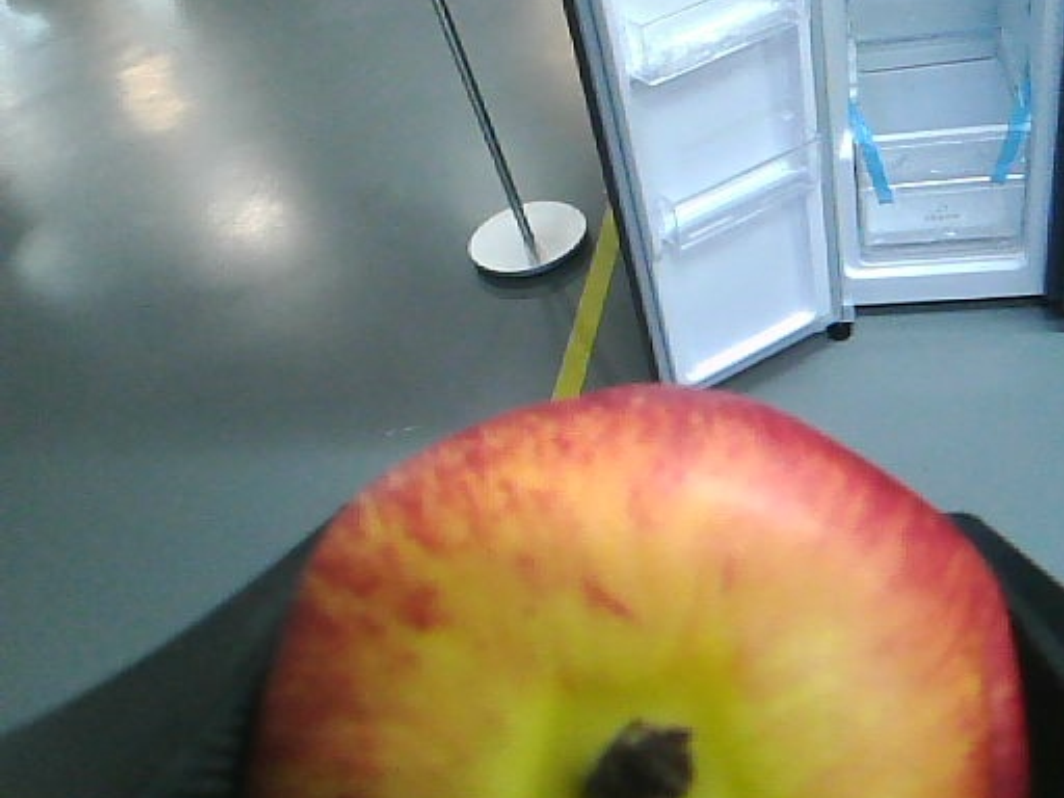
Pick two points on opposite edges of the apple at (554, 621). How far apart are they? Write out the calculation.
Physical span ≈ 6.2 cm
Edges: (287, 621), (1006, 621)
Apparent span = 1006 - 287 = 719 px
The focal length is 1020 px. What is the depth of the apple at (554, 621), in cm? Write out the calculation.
Depth = focal length · physical span / apparent span = 1020 · 6.2 / 719 = 8.8 cm
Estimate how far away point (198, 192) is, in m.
2.85
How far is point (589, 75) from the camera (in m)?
1.37
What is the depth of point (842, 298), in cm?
183.9
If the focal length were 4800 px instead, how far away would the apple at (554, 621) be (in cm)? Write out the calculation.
Depth = focal length · physical span / apparent span = 4800 · 6.2 / 719 = 41.4 cm
